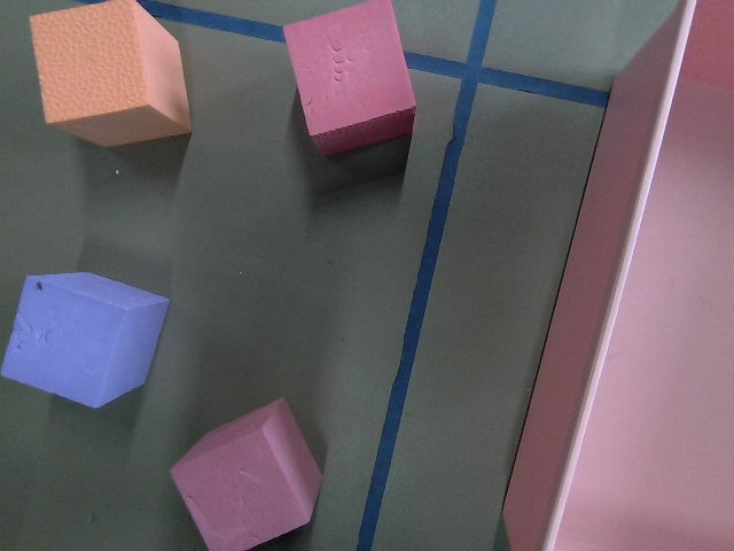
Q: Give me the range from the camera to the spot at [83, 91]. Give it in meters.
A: 0.291 meters.
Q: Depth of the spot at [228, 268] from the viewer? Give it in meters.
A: 0.352 meters.
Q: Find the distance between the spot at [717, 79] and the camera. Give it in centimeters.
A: 32.3 centimeters.
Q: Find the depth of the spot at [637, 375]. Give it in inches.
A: 13.4 inches.
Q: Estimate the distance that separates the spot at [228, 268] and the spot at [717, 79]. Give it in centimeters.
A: 32.8 centimeters.
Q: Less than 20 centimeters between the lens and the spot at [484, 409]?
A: No.
